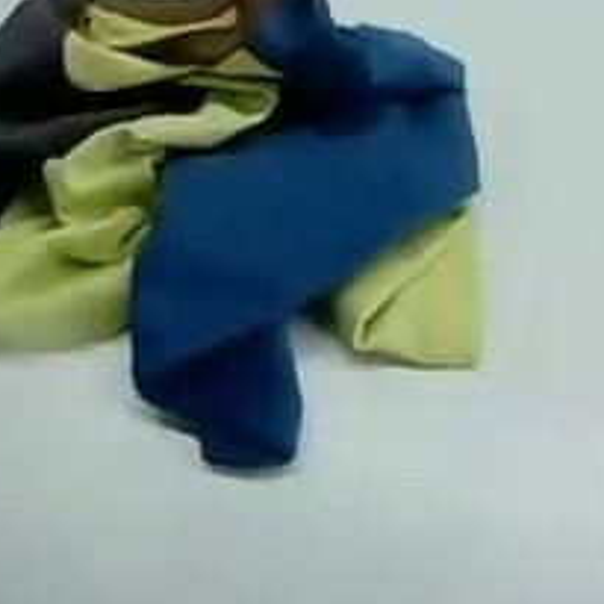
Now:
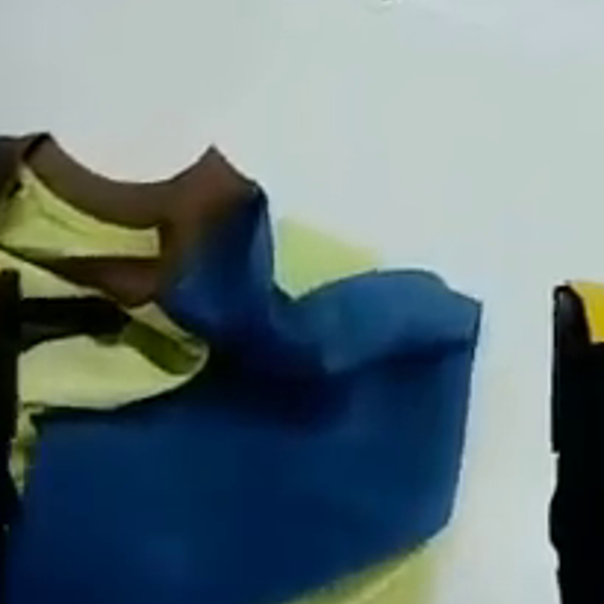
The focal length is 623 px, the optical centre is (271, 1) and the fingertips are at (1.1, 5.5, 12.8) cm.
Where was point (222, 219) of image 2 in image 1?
out of view
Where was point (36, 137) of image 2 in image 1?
out of view
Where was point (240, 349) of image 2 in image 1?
[308, 74]
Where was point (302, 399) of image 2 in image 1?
[352, 116]
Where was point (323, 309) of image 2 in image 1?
[367, 38]
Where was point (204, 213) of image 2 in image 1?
out of view
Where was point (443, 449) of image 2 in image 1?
[461, 144]
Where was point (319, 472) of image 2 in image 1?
[380, 159]
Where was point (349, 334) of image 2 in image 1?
[385, 54]
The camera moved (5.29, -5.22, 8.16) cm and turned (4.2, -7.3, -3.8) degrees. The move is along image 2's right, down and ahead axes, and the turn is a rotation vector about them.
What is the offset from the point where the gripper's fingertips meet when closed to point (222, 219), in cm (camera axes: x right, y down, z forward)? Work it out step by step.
Same point in image 1: out of view, so can't triangulate
Depth: about 17.6 cm
Right of the camera: about -1.5 cm
Down from the camera: about 6.4 cm
From the fingertips = (right, down, depth) - fingertips = (-1.5, 6.4, 17.6) - (1.1, 5.5, 12.8) = (-2.6, 0.9, 4.8) cm
Between the fingers? no
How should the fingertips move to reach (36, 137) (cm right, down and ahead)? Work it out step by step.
Same point in image 1: out of view, so can't triangulate
Depth: about 26.8 cm
Right of the camera: about -10.8 cm
Down from the camera: about 6.2 cm
From the fingertips = (right, down, depth) - fingertips = (-10.8, 6.2, 26.8) - (1.1, 5.5, 12.8) = (-11.9, 0.7, 14.0) cm
Between the fingers? no
